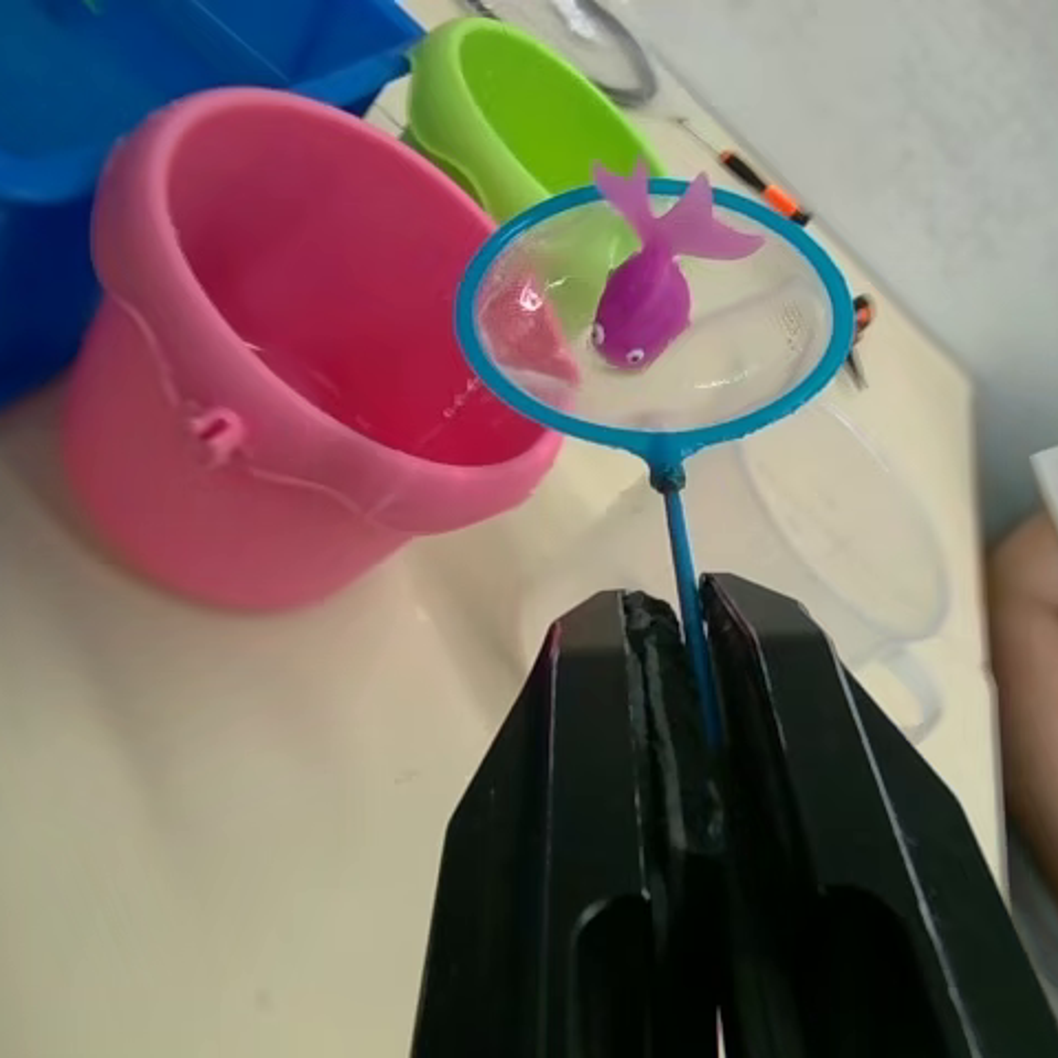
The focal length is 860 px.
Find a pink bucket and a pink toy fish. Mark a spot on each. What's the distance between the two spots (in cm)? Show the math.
Pink bucket: pixel (281, 417), depth: about 16.7 cm
Pink toy fish: pixel (642, 309), depth: about 16.9 cm
Gap in the image plane: about 7.4 cm
Depth gap = 16.9 - 16.7 = 0.2 cm
Straight-line distance = sqrt(gap in the image plane^2 + depth gap^2) = sqrt(7.4^2 + 0.2^2) = 7.4 cm
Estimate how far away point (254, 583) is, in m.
0.221
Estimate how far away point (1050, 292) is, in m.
0.770
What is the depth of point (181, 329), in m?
0.162
